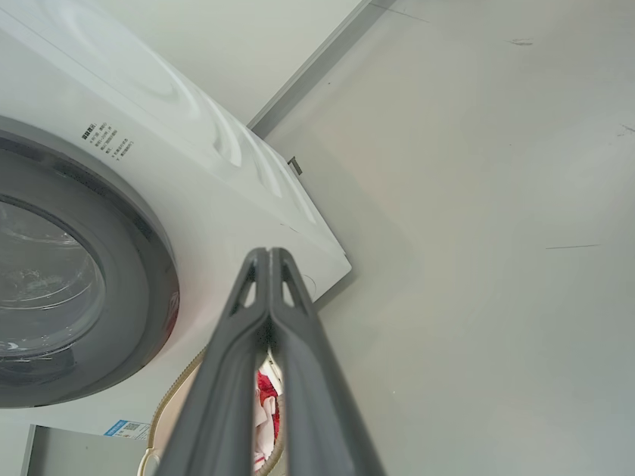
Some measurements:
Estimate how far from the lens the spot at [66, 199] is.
Approximately 344 mm.
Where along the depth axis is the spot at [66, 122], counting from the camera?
Approximately 335 mm.
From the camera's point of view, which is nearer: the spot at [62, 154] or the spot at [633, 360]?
The spot at [62, 154].
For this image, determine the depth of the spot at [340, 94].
Approximately 944 mm.
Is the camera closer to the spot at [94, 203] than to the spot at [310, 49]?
Yes.
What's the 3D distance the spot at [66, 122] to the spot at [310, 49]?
Approximately 751 mm.
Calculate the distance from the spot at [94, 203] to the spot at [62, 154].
Approximately 56 mm.
